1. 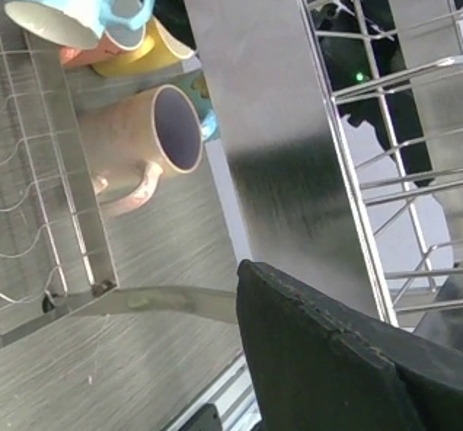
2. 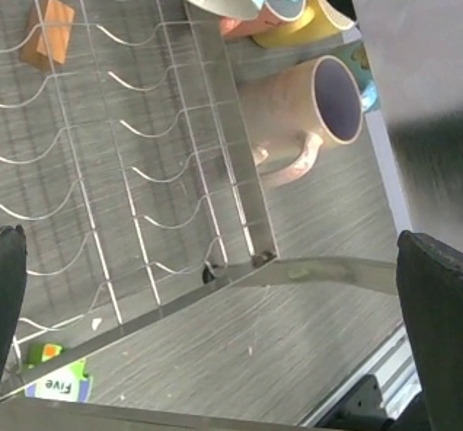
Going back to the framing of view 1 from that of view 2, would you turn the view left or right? right
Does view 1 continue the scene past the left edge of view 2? no
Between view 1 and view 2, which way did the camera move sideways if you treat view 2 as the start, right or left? right
